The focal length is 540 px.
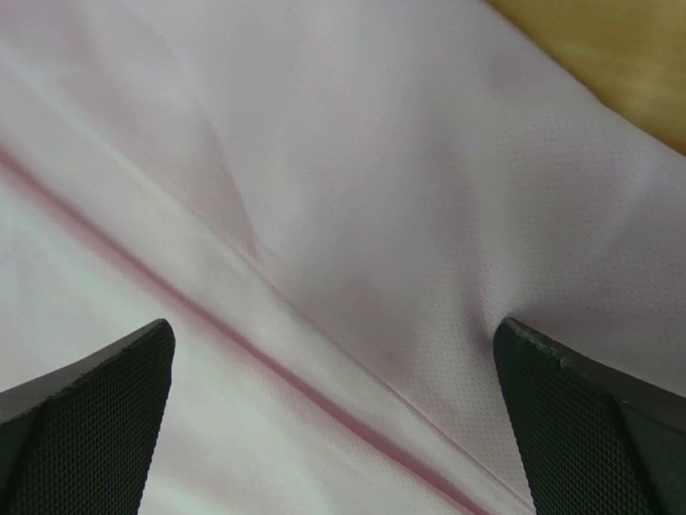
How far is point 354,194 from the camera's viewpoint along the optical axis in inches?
6.22

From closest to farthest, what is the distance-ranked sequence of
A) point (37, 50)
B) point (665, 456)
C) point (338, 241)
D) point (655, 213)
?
1. point (665, 456)
2. point (655, 213)
3. point (338, 241)
4. point (37, 50)

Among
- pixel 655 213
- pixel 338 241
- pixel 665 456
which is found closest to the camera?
pixel 665 456

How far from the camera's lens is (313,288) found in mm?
171

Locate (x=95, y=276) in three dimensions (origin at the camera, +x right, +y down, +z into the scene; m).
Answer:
(-0.095, 0.007, 0.205)

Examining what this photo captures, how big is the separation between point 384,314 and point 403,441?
0.043m

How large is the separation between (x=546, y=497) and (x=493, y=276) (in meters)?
0.058

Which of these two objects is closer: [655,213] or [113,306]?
[655,213]

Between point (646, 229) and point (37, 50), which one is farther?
point (37, 50)

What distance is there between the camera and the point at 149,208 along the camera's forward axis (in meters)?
0.187

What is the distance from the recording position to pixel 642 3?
0.397 feet

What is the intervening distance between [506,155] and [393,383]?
0.252 feet

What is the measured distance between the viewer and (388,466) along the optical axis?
0.178m

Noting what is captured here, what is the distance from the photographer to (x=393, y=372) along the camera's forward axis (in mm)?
168

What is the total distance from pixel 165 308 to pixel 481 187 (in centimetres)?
12.1

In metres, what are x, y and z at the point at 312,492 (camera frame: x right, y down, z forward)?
(-0.011, 0.085, 0.193)

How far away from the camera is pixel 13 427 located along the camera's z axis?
0.254ft

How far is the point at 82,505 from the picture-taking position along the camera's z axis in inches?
3.75

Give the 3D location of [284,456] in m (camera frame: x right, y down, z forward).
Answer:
(-0.021, 0.072, 0.193)

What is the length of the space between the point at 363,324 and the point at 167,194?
80 millimetres

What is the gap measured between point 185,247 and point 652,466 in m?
0.152

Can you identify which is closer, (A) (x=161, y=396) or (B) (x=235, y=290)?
(A) (x=161, y=396)

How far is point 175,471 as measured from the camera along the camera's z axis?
0.217 meters
